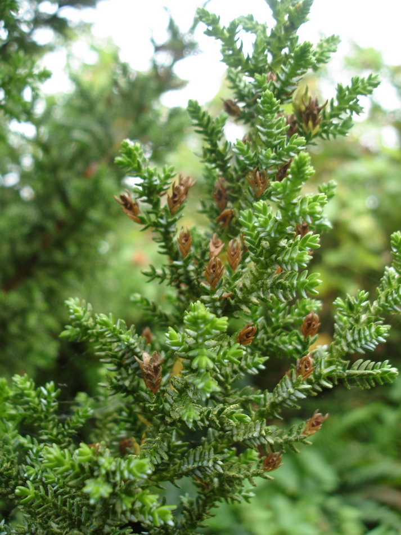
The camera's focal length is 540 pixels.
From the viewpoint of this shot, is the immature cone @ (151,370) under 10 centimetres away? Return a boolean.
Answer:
false
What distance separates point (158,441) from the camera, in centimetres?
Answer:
16.4 centimetres
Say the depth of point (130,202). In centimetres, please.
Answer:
18.2 centimetres
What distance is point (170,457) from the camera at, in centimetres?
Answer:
17.2 centimetres
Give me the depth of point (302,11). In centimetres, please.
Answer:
18.5 centimetres
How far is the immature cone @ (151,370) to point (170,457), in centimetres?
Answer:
3.0 centimetres
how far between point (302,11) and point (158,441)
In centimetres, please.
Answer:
14.9 centimetres
